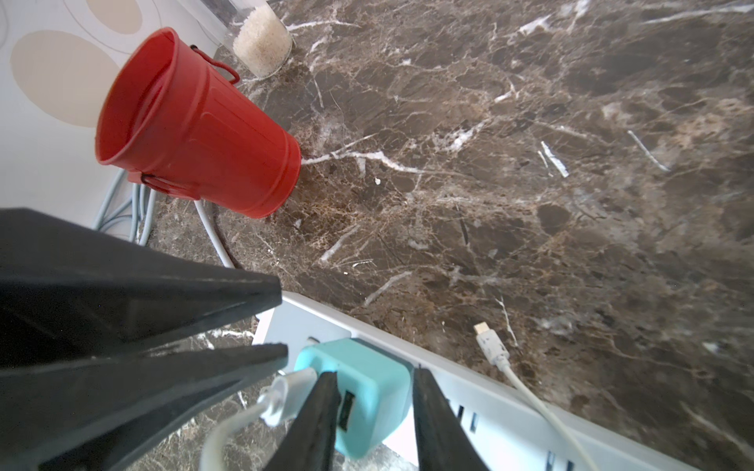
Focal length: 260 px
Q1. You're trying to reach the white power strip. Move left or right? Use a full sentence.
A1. Aligning the TCP with the white power strip requires a shift to the right.

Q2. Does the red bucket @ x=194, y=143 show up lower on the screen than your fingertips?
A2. No.

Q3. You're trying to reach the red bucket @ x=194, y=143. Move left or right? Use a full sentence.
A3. Aligning the TCP with the red bucket requires a shift to the left.

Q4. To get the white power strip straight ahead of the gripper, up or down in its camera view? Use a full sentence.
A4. In the wrist camera frame, the gripper points at the white power strip by going down.

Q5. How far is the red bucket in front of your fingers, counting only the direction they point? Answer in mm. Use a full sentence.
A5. The fingertips would come level with the red bucket after a forward move of 123 millimeters.

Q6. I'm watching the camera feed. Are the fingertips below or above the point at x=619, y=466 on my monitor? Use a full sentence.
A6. In the shot, the fingertips are above the point at x=619, y=466.

